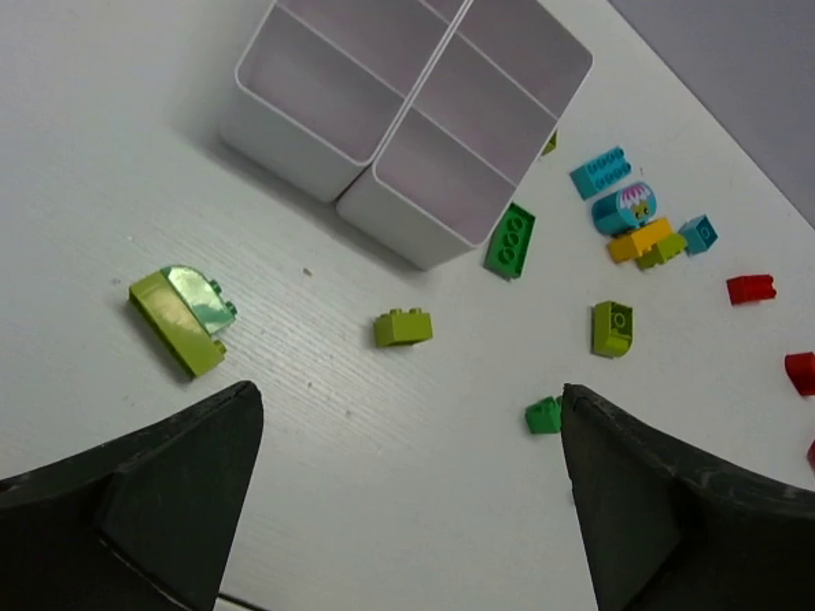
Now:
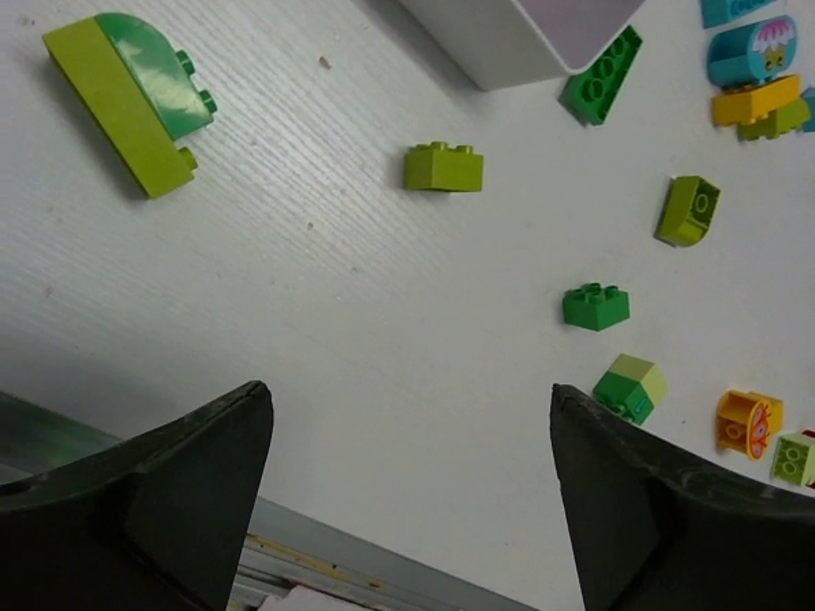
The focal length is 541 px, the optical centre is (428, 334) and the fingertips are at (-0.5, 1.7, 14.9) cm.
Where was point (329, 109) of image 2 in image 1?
[314, 301]
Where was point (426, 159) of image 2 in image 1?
[387, 323]
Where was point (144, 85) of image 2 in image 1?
[189, 304]
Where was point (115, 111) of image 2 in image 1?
[172, 322]
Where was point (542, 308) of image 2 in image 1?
[510, 423]
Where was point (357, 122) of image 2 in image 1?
[335, 307]
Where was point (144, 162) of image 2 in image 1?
[191, 352]
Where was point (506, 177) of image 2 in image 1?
[455, 327]
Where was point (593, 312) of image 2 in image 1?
[551, 420]
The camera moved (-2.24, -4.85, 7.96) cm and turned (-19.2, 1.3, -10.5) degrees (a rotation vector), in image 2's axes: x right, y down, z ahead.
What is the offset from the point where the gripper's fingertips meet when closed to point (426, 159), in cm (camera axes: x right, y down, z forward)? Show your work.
Same point in image 1: (387, 323)
Lens distortion: small
With the camera's turn undone = (387, 323) rotated by (19.2, -1.3, 10.5) degrees = (392, 125)
Disparity in x = 392 − 426 = -34 px
Pixels from centre = 392 − 428 = -36 px
Depth = (focal length × move right − pixels from centre × move ahead) ÷ disparity = (541 × (-2.24) − (-36) × 7.96) ÷ (-34) = (-1211.84 − (-286.56)) ÷ (-34) = -925.28 ÷ (-34) = 27.2 cm
Right of the camera = (x − centre x) × depth ÷ focal length = (426 − 428) × 27.2 ÷ 541 = -0.1 cm
Down from the camera = (y − centre y) × depth ÷ focal length = (159 − 334) × 27.2 ÷ 541 = -8.8 cm
From the fingertips = (right, down, depth) − fingertips = (-0.1, -8.8, 27.2) − (-0.5, 1.7, 14.9) = (0.4, -10.5, 12.3) cm
If I closed now, would that point be between the fingertips? no
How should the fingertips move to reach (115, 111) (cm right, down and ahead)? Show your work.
Same point in image 1: (172, 322)
Lens distortion: small
With the camera's turn undone = (172, 322) rotated by (19.2, -1.3, 10.5) degrees = (159, 78)
Disparity in x = 159 − 115 = 44 px
Pixels from centre = 159 − 428 = -269 px
Depth = (focal length × move right − pixels from centre × move ahead) ÷ disparity = (541 × (-2.24) − (-269) × 7.96) ÷ 44 = (-1211.84 − (-2141.24)) ÷ 44 = 929.4 ÷ 44 = 21.1 cm
Right of the camera ≈ -12.4 cm
Down from the camera ≈ -8.8 cm
From the fingertips = (right, down, depth) − fingertips = (-12.4, -8.8, 21.1) − (-0.5, 1.7, 14.9) = (-11.9, -10.5, 6.2) cm
If I closed now, would that point be between the fingertips? no
